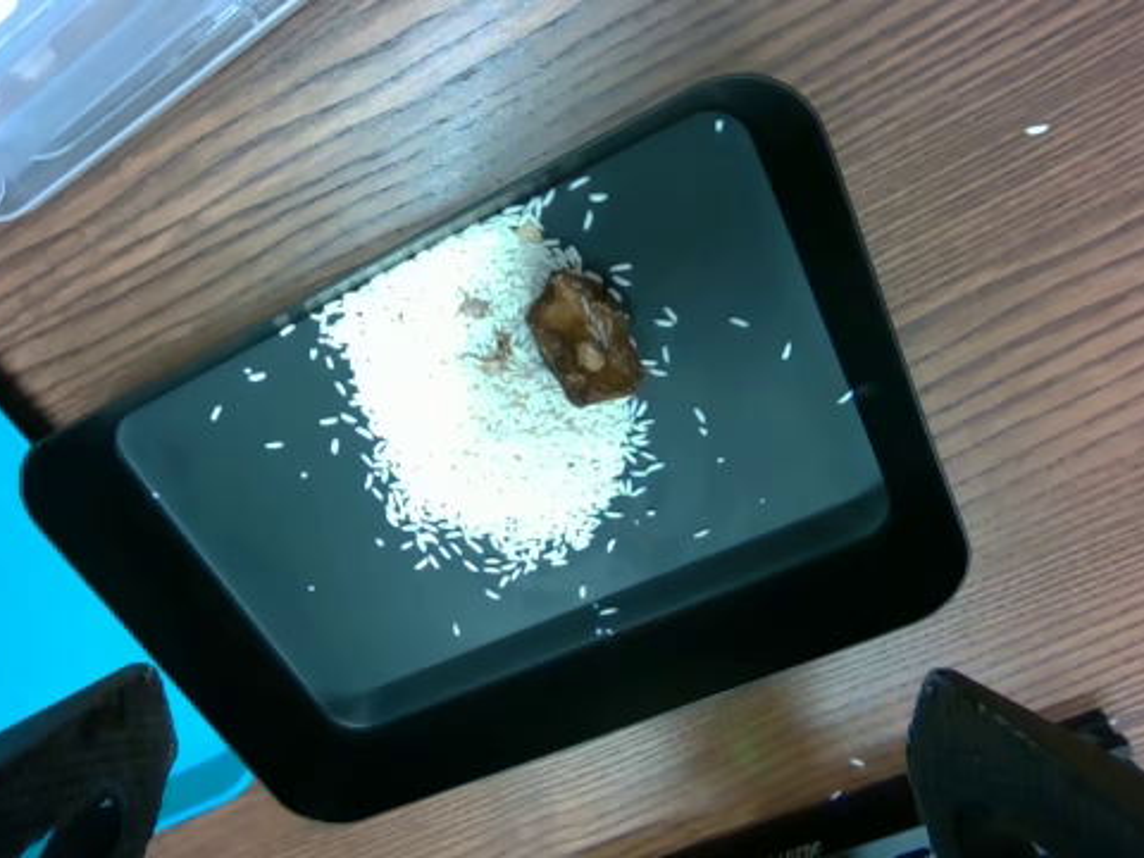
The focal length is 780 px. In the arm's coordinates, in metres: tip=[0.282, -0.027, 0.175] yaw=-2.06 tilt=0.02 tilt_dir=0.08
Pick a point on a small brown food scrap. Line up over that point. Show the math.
Small brown food scrap: at (577, 320)
Where the gripper would land: (545, 330)
Error right in the image ≈ 0.011 m
Error up in the image ≈ 0.003 m
Image right, in the arm's axes = (cos(yaw), sin(yaw)) = (cos(-2.06), sin(-2.06)) = (-0.470, -0.883)
Image up, in the arm's axes = (-sin(yaw), cos(yaw)) = (0.883, -0.470)
Move = error right × image right + error up × image up = 0.011 × (-0.470, -0.883) + 0.003 × (0.883, -0.470) = (-0.003, -0.011) m
New position = tip + move = (0.282, -0.027) + (-0.003, -0.011) = (0.279, -0.038) m
Distance to move = √((-0.003)² + (-0.011)²) = 0.011 m
Already lined up (within 0.02 m)? 0.011 < 0.02, so yes
